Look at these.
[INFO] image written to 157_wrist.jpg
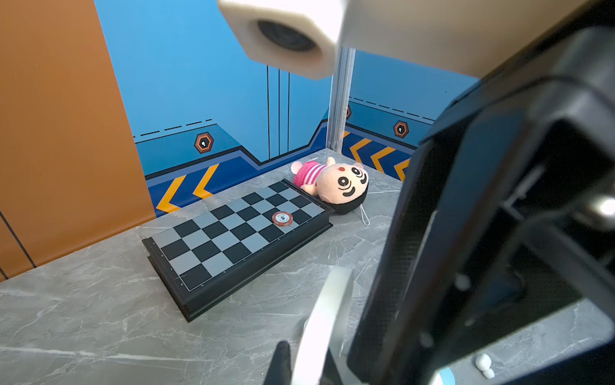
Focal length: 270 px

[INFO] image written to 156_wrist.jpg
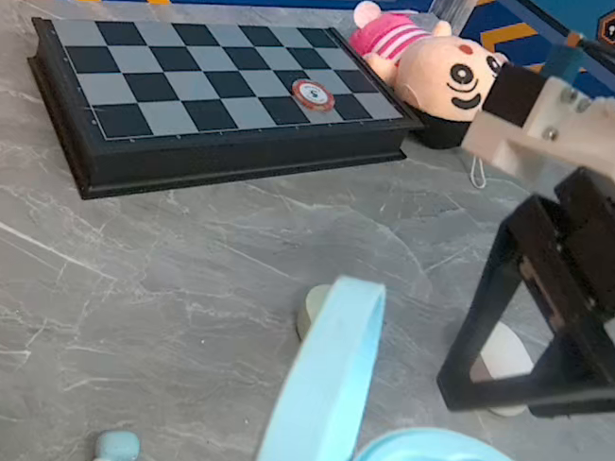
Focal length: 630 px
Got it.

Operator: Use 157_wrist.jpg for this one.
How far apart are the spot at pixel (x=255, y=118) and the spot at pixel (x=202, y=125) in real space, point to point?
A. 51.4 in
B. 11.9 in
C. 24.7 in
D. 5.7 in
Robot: D
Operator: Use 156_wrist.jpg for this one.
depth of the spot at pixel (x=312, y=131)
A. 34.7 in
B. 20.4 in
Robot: B
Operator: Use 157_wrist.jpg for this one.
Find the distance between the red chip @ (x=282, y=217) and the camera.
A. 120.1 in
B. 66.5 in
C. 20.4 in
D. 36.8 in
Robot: C
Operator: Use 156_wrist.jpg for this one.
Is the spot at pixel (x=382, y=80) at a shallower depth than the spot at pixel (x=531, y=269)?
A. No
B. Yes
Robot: A
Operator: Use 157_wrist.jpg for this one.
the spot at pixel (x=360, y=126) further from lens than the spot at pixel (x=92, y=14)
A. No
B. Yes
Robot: B
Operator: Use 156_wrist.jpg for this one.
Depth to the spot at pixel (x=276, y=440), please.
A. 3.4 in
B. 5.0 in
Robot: A
